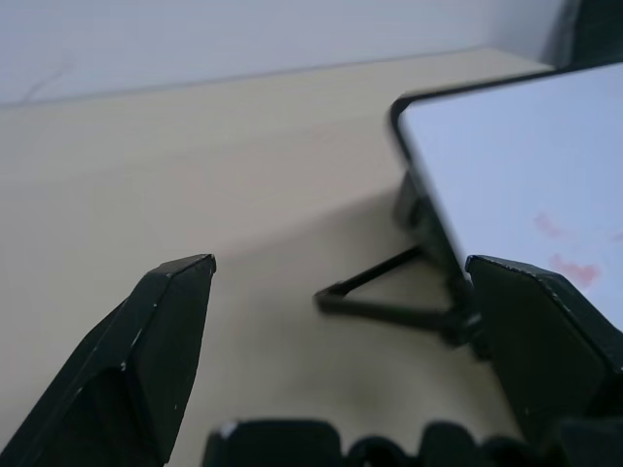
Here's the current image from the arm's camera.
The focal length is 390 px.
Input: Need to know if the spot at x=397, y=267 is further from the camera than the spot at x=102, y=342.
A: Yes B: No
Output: A
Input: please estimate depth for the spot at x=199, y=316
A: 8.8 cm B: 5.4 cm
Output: A
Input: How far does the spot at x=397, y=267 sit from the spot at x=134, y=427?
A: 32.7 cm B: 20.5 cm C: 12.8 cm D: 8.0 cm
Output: B
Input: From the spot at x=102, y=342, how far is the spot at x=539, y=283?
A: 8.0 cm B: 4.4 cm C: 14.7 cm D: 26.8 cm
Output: A
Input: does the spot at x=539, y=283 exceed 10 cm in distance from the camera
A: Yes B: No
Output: B
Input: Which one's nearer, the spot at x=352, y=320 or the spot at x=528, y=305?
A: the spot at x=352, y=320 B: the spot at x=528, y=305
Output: B
